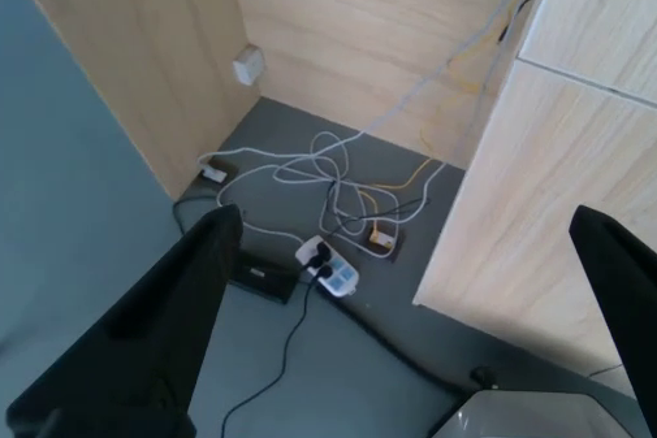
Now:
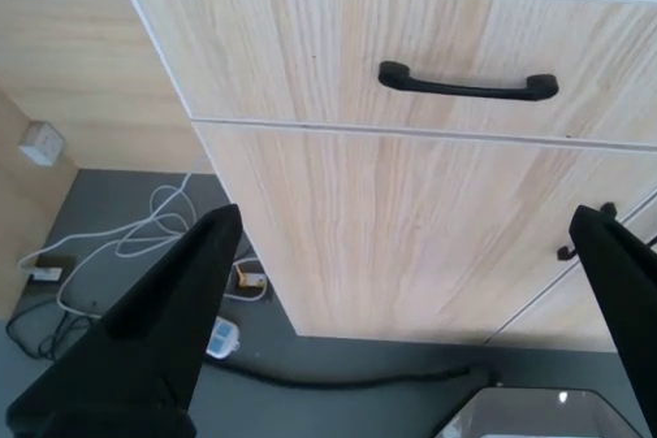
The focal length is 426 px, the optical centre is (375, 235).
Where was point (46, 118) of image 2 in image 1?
[260, 44]
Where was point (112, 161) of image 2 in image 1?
[292, 97]
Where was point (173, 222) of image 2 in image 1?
[328, 166]
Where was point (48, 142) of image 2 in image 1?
[255, 65]
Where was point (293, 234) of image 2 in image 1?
[506, 195]
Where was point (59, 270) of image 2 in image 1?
[224, 175]
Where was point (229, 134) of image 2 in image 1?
[539, 80]
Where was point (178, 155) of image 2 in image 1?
[353, 108]
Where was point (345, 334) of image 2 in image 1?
[459, 316]
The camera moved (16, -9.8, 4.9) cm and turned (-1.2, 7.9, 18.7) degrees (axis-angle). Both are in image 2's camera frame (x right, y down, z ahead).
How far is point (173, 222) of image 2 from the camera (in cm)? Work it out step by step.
In image 1: (328, 166)
Lens distortion: small
Without the rotation = (328, 166) rotated by (1.2, -7.9, -18.7) degrees = (246, 184)
Parallax in x = 246 - 173 = 73 px
Pixels from centre = 246 - 375 = -129 px
Depth = (focal length * move right - pixels from centre * move ahead) / parallax = (426 * 16 - (-129) * 4.9) / 73 = (6816 - (-632.1)) / 73 = 7448.1 / 73 = 102.0 cm
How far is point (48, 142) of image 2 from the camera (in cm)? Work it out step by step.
In image 1: (255, 65)
Lens distortion: small
Without the rotation = (255, 65) rotated by (1.2, -7.9, -18.7) degrees = (134, 105)
Parallax in x = 134 - 48 = 86 px
Pixels from centre = 134 - 375 = -241 px
Depth = (focal length * move right - pixels from centre * move ahead) / parallax = (426 * 16 - (-241) * 4.9) / 86 = (6816 - (-1180.9)) / 86 = 7996.9 / 86 = 93.0 cm
